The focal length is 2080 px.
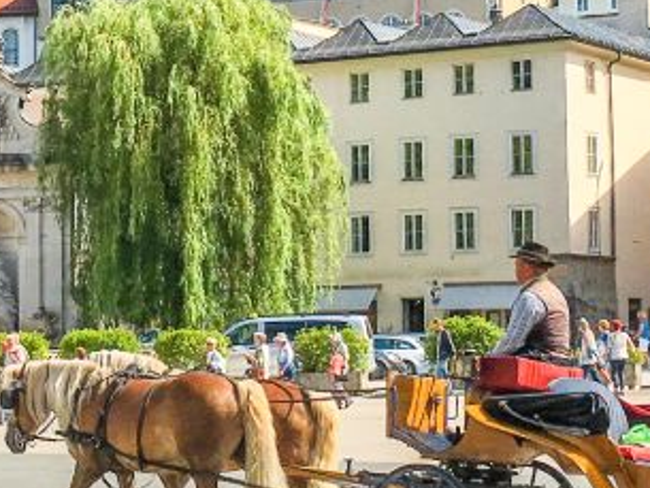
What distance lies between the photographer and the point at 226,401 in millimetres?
12579

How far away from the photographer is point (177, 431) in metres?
12.7

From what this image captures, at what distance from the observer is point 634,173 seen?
66.2 metres

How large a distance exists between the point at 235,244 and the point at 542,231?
19.5m

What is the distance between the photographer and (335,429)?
12.8 metres

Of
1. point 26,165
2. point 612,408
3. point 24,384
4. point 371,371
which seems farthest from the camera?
point 26,165

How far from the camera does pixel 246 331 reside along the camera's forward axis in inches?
1679

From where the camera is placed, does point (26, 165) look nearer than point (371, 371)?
No

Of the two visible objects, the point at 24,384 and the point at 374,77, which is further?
the point at 374,77

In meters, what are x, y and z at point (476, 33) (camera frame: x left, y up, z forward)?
(-4.70, 6.60, 65.68)

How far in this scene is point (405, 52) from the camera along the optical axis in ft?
215

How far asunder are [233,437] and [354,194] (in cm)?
5423

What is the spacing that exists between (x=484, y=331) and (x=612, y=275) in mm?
24665

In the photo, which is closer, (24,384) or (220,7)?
(24,384)

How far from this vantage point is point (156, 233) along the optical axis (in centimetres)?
4526

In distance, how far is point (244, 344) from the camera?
42.4 metres

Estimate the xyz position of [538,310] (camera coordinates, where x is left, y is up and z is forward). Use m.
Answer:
(-1.20, -0.37, 11.87)

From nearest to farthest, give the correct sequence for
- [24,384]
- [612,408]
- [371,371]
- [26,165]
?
[612,408] < [24,384] < [371,371] < [26,165]

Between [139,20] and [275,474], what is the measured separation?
116 ft

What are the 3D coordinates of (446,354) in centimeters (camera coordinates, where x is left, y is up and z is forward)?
(-234, -215, 4067)

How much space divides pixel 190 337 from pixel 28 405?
24197 millimetres

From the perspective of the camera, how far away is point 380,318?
66.2 m

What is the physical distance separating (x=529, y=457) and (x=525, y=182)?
52492mm
